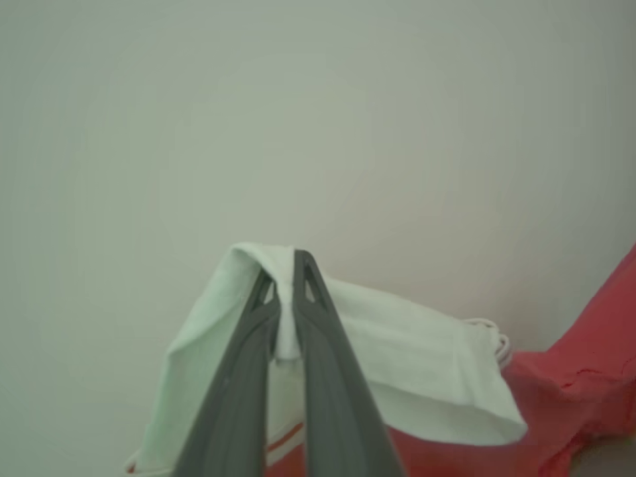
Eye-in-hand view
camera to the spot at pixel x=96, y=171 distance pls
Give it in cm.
It's about 21.3 cm away.
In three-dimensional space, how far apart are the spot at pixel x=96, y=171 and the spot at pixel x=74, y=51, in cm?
roughly 8.2 cm
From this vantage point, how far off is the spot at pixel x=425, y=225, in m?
0.320 m or so.
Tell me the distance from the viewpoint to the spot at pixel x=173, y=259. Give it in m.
Its depth is about 0.236 m.
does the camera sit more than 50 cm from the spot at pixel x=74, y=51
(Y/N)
N
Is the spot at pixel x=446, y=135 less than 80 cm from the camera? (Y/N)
Y
